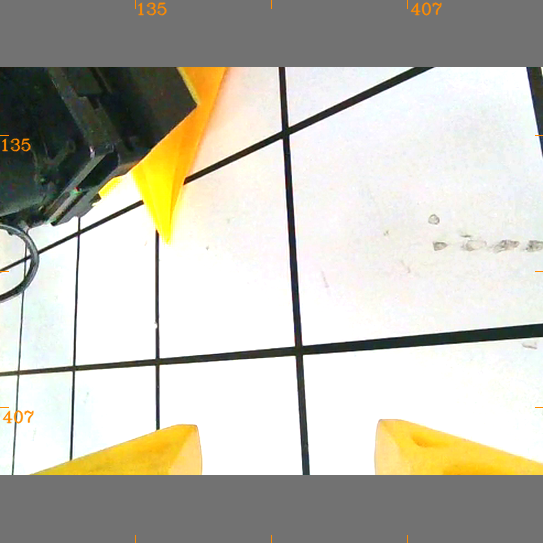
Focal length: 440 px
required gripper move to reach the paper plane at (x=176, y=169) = Left: 0.058 metres / up: 0.022 metres / forward: 0.174 metres
